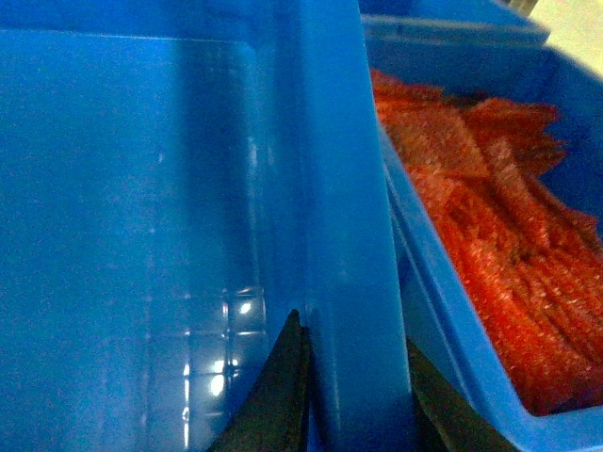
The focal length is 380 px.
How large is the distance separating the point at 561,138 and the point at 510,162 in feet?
0.459

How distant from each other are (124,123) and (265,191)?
0.338 ft

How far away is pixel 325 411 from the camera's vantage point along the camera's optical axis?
7.1cm

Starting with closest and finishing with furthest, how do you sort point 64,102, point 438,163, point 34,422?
point 34,422, point 64,102, point 438,163

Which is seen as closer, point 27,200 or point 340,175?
point 340,175

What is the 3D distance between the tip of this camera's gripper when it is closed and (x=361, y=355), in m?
0.031

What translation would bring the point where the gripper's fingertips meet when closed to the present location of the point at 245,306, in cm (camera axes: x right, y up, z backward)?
(-4.6, -2.1, -11.9)

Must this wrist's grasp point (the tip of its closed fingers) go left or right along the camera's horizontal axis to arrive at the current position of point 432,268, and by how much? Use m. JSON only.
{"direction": "right", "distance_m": 0.058}

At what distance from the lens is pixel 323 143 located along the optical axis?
0.269 feet

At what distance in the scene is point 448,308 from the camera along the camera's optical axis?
0.185 metres

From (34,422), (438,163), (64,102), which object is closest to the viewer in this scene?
(34,422)

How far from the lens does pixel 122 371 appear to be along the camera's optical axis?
0.199m

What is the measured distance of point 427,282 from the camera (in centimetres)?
20.0

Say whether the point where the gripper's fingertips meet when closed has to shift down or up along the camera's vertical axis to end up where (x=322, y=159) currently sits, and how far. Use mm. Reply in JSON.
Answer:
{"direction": "up", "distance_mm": 38}

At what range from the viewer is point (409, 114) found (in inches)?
17.87

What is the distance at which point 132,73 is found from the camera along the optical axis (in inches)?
10.63

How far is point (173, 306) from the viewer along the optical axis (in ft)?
0.706

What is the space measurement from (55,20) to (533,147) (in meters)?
0.559

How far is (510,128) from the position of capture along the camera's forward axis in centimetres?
52.0

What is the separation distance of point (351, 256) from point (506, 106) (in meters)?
0.534

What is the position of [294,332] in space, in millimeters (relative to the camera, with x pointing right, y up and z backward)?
(-3, -22, -82)

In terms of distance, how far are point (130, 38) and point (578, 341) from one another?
399mm

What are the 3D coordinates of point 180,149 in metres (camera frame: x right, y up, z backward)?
(-0.083, 0.053, -0.244)

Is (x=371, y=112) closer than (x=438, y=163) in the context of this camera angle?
Yes

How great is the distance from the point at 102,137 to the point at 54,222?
0.207ft

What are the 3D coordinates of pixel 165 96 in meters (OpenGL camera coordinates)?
(-0.099, 0.093, -0.260)

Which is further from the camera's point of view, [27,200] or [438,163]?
[438,163]
